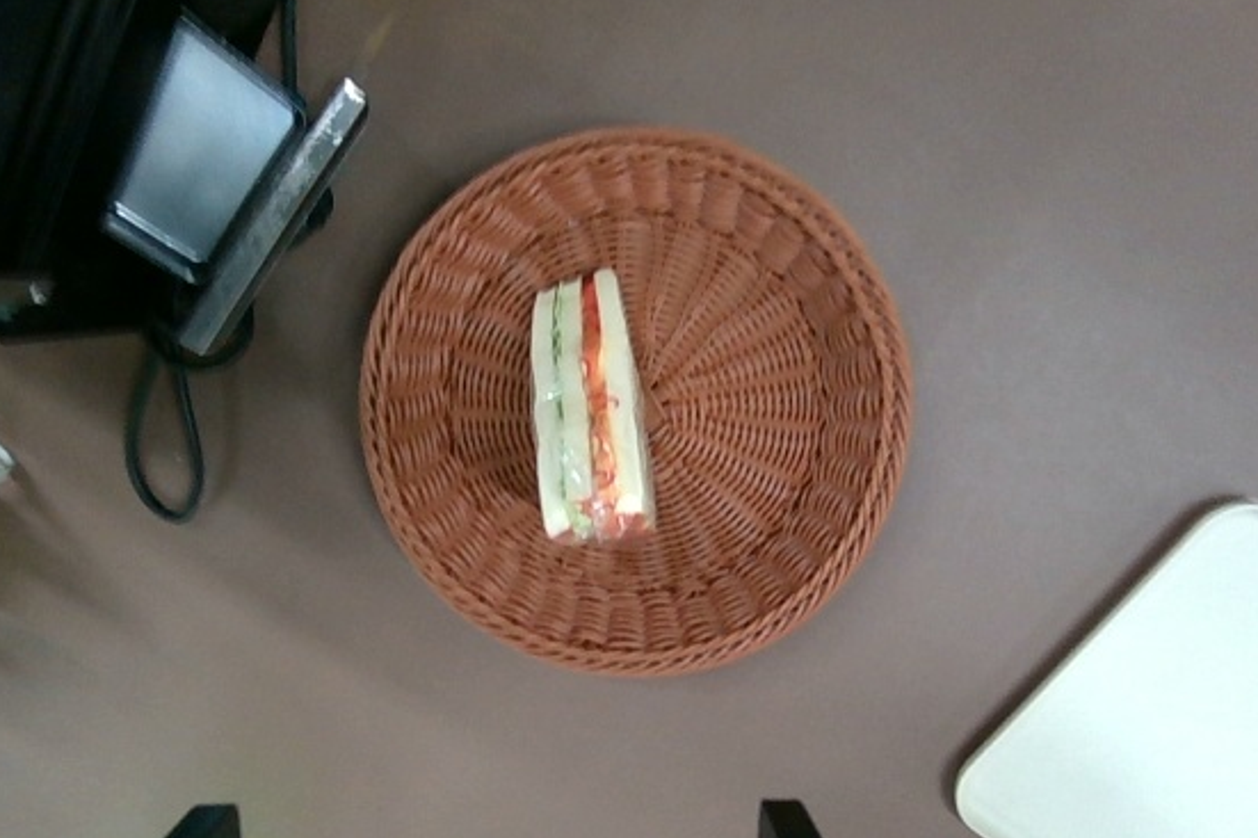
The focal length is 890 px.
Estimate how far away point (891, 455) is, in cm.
47.0
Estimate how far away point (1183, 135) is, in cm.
46.9
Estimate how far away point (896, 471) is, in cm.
47.1
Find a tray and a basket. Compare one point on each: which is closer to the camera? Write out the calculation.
Tray: pixel (1181, 766), depth ≈ 56.1 cm
Basket: pixel (793, 373), depth ≈ 50.1 cm
Depths: 50.1 < 56.1
Closer to the camera: basket
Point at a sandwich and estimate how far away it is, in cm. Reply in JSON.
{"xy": [590, 407], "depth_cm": 43.5}
